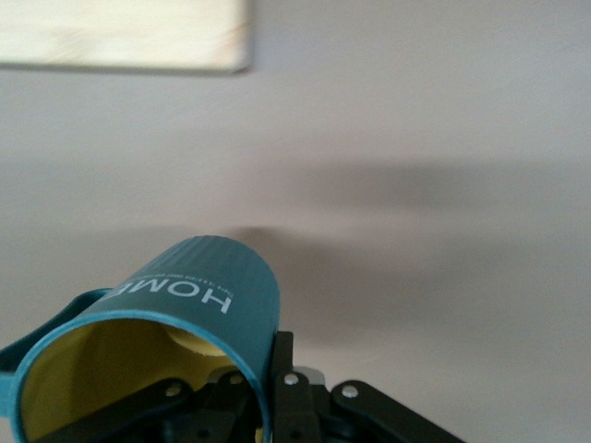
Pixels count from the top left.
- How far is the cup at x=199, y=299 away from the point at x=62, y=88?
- 7.0 inches
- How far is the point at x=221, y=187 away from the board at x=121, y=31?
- 4.0 inches
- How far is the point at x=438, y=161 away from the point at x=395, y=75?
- 2.3 inches
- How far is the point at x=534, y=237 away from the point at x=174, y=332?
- 9.2 inches
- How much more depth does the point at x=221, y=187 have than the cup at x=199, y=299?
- 4.3 inches
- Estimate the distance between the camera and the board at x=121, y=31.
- 7.6 inches
